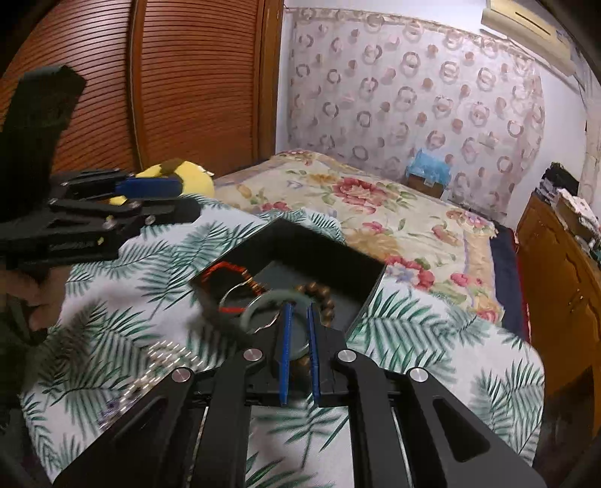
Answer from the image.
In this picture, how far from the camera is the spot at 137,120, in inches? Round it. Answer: Estimated at 23 in.
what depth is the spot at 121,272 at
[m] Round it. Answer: The depth is 0.25 m.
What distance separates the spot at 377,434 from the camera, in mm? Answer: The camera is 44 mm from the spot at 377,434.
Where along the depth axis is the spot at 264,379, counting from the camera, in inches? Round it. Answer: Its depth is about 3 in.
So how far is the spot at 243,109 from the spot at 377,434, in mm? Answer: Around 1339 mm, point to point.
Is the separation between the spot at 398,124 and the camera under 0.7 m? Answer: nope
